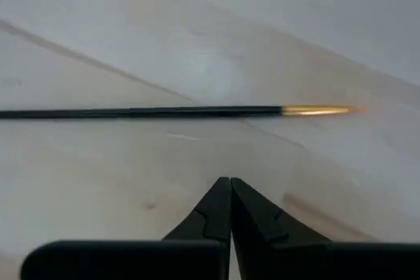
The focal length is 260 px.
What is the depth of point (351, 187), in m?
0.098
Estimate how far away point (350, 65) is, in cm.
10.0
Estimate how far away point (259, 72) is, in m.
0.099
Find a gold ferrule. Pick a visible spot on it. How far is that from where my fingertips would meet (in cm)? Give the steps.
Where the fingertips would meet: pixel (231, 189), depth ~ 10.9 cm
Gold ferrule: pixel (309, 111), depth ~ 9.8 cm
Forward = object depth - fingertip depth = 9.8 - 10.9 = -1.1 cm
Right of the fingertips ~ 2.9 cm
Down from the fingertips ~ -3.2 cm
Straight-line distance = sqrt(forward**2 + right**2 + down**2) = sqrt((-1.1)**2 + 2.9**2 + (-3.2)**2) = 4.5 cm
